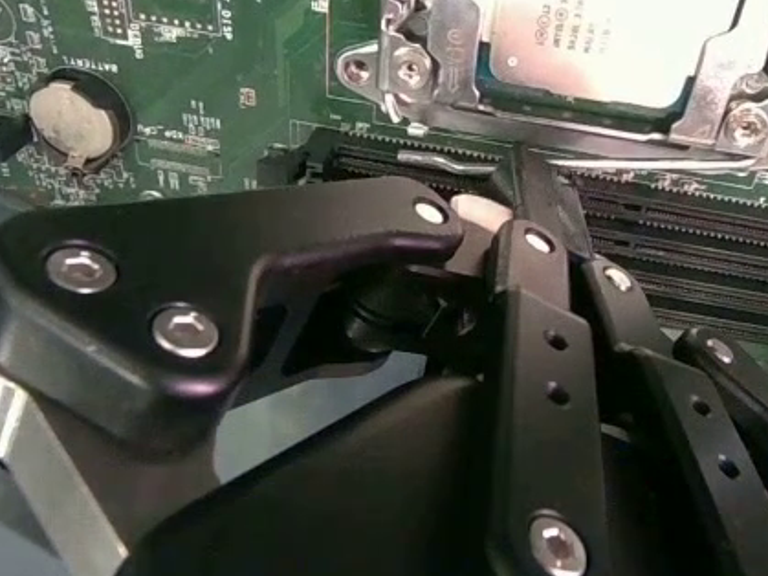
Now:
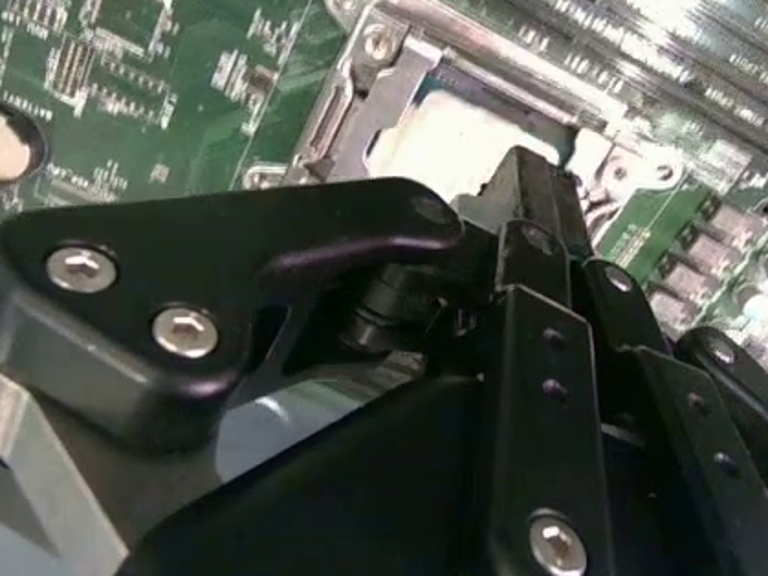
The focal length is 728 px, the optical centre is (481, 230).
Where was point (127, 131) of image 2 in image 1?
[195, 58]
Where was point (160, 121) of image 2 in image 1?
[223, 33]
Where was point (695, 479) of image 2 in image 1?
on the gripper
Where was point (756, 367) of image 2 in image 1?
on the gripper
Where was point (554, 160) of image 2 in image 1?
out of view
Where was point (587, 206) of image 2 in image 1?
out of view
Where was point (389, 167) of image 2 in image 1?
out of view
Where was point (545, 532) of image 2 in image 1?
on the gripper
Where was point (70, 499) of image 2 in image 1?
on the gripper
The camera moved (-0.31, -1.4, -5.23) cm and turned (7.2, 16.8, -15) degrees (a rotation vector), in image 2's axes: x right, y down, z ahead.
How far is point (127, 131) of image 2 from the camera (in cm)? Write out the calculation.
Match in image 1: (195, 58)
Lens distortion: small
Corrected for the turn = (195, 58) rotated by (-7.2, -16.8, 15) degrees = (-21, 24)
Shift in x = -21 - 127 = -148 px
Pixels from centre = -21 - 481 = -502 px
Depth = (focal length × move right - pixels from centre × move ahead) / shift = (728 × (-0.31) - (-502) × (-5.23)) / (-148) = (-225.68 - 2625.46) / (-148) = -2851.14 / (-148) = 19.3 cm
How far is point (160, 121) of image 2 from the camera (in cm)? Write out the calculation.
Match in image 1: (223, 33)
Lens distortion: small
Corrected for the turn = (223, 33) rotated by (-7.2, -16.8, 15) degrees = (23, 10)
Shift in x = 23 - 160 = -137 px
Pixels from centre = 23 - 481 = -458 px
Depth = (focal length × move right - pixels from centre × move ahead) / shift = (728 × (-0.31) - (-458) × (-5.23)) / (-137) = (-225.68 - 2395.34) / (-137) = -2621.02 / (-137) = 19.1 cm
